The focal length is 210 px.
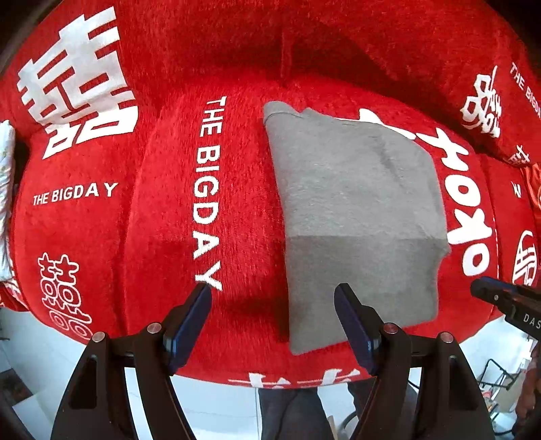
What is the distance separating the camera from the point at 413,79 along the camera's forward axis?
0.229 meters

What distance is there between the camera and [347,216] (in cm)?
20.2

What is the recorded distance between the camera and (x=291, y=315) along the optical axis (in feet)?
0.644

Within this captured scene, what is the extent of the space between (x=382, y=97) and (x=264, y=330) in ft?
1.449

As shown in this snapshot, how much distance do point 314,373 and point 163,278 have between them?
0.807 ft

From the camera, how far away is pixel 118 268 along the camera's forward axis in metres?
0.256

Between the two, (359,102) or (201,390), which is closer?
(359,102)

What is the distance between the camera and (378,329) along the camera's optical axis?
0.238 feet

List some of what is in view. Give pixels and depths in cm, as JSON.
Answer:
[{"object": "red plush cover", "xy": [162, 237], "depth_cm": 25.1}]

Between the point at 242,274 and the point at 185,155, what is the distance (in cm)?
18.7

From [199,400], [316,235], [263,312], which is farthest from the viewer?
[199,400]

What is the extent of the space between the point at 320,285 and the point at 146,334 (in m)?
0.162

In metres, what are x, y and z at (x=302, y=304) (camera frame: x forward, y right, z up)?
(0.195, 0.030, -0.073)

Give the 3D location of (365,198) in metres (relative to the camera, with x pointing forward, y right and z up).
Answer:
(0.208, 0.101, 0.034)

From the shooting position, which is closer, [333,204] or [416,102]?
[333,204]

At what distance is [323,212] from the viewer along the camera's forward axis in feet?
0.657

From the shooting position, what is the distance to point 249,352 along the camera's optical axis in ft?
0.774

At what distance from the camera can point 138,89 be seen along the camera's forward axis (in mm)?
262
